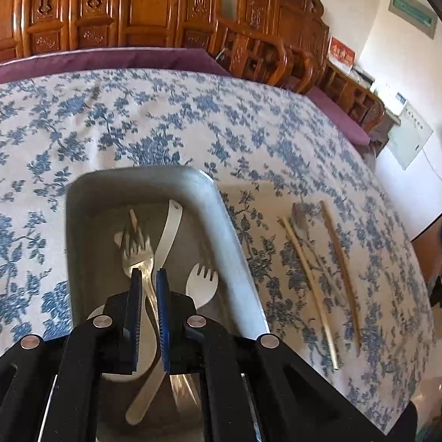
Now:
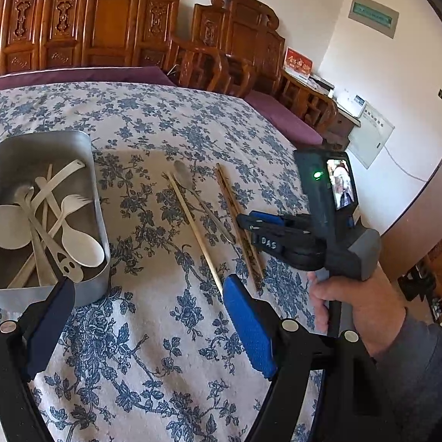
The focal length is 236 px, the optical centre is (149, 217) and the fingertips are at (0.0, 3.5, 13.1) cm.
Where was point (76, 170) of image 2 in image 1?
[179, 222]
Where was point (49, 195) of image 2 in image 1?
[159, 270]
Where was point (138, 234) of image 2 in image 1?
[269, 313]
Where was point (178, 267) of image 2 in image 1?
[304, 346]
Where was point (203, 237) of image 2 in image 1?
[322, 304]
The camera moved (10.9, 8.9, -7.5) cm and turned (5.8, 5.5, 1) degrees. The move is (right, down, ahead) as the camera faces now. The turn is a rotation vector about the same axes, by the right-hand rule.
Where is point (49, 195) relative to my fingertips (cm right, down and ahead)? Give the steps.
Same point in image 1: (159, 270)
Lens distortion: small
Corrected for the turn = (159, 270) rotated by (-5.8, -5.5, -1) degrees = (137, 296)
Disparity in y = 296 - 195 = 101 px
Pixels from centre = 296 - 217 = 79 px
Depth = (focal length × move down - pixels from centre × move ahead) / disparity = (236 × 8.9 - 79 × (-7.5)) / 101 = (2100.4 - (-592.5)) / 101 = 2692.9 / 101 = 26.7 cm
Right of the camera ≈ -12.1 cm
Down from the camera ≈ -2.6 cm
Offset = (right, down, depth) - fingertips = (-12.1, -2.6, 26.7) - (0.0, 3.5, 13.1) = (-12.1, -6.1, 13.6) cm
Between the fingers? no
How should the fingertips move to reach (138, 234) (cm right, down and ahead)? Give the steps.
Same point in image 1: (269, 313)
Lens distortion: too large to triangulate
Depth by eye ≈ 26.4 cm
Right of the camera = (x - centre x) × depth / focal length = (138 - 149) × 26.4 / 236 = -1.2 cm
Down from the camera = (y - centre y) × depth / focal length = (234 - 217) × 26.4 / 236 = 1.9 cm
Offset = (right, down, depth) - fingertips = (-1.2, 1.9, 26.4) - (0.0, 3.5, 13.1) = (-1.2, -1.6, 13.3) cm
Between the fingers? no
